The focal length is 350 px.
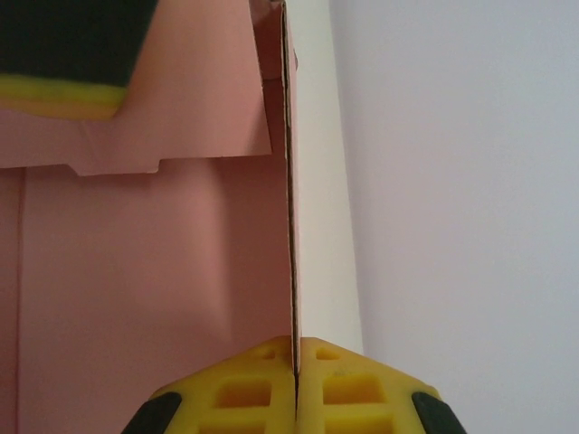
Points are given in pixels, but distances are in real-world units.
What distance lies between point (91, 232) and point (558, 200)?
0.505 meters

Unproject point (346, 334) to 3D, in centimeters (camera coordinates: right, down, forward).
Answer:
(7.3, 15.6, 46.7)

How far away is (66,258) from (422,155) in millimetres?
464

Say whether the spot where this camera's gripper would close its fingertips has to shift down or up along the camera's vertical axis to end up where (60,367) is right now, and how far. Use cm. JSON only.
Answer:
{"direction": "down", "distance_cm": 2.3}

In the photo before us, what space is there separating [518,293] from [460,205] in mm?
141

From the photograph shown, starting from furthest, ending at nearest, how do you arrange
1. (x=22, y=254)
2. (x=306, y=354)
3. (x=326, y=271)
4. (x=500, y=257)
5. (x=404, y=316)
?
(x=404, y=316)
(x=500, y=257)
(x=326, y=271)
(x=22, y=254)
(x=306, y=354)

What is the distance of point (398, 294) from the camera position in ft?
1.820

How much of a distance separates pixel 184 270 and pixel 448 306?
0.483 meters

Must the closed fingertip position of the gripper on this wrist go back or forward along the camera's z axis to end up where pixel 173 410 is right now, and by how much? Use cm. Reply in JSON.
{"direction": "back", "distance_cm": 3.5}

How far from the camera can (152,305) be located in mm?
139

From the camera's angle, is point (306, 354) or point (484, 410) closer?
point (306, 354)

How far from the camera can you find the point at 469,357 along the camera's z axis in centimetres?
52.2

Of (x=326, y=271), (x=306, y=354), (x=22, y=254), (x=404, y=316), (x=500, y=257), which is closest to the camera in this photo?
(x=306, y=354)

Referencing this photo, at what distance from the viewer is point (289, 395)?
2.49 inches

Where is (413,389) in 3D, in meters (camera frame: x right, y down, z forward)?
(0.023, 0.032, 0.065)

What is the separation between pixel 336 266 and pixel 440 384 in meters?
0.291

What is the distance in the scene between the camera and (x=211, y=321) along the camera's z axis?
13.9 cm

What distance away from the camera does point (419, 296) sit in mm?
540

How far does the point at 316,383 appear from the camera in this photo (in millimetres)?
67

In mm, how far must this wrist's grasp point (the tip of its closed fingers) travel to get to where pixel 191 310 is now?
62

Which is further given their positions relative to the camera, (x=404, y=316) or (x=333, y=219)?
(x=404, y=316)

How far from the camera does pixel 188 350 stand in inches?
5.40

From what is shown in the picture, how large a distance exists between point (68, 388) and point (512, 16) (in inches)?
21.48

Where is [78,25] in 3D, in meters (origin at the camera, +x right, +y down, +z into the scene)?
(-0.033, -0.030, 0.055)

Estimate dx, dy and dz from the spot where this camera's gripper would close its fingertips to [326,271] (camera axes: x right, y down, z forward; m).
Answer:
(0.039, 0.028, 0.313)

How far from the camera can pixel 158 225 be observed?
0.141 meters

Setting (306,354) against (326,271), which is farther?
(326,271)
